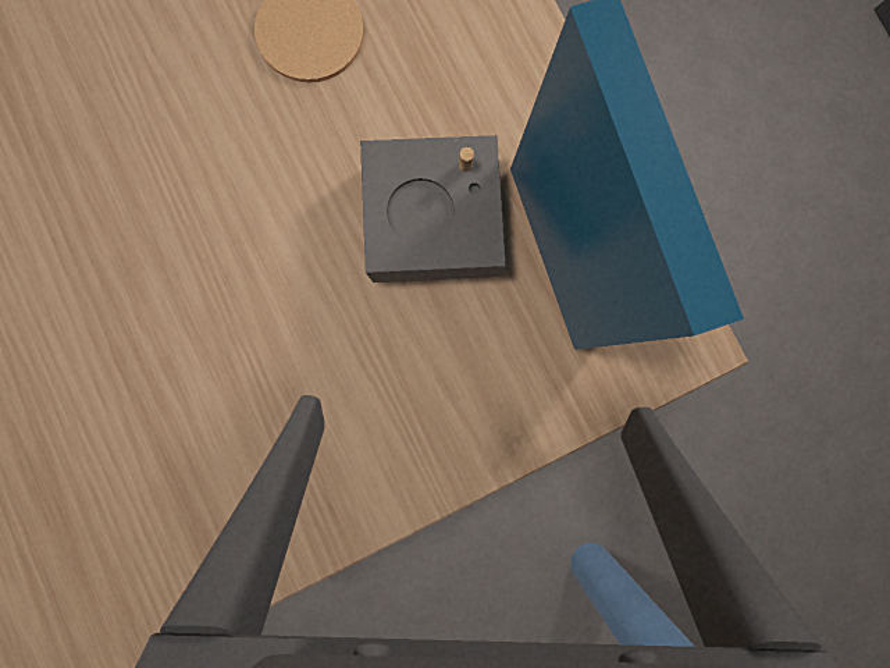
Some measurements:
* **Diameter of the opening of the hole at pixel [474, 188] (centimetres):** 0.8 centimeters
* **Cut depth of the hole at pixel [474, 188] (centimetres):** 0.5 centimeters
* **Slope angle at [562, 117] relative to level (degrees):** 90 deg
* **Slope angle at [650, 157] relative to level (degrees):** 0 deg
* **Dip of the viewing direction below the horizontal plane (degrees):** 85 deg
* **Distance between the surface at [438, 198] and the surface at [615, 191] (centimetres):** 13.3 centimeters
